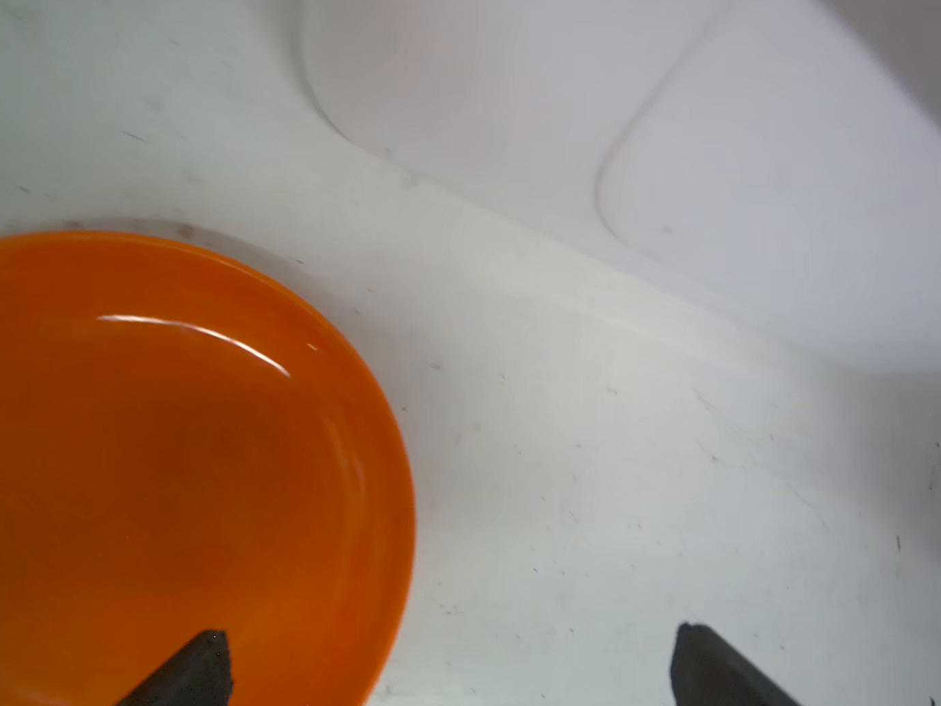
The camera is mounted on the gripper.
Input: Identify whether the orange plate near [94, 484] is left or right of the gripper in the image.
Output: Left
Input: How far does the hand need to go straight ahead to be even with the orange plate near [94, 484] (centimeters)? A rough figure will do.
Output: About 4 cm
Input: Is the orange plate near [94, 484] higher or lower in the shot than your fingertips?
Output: Higher
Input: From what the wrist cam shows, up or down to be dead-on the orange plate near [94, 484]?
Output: Up
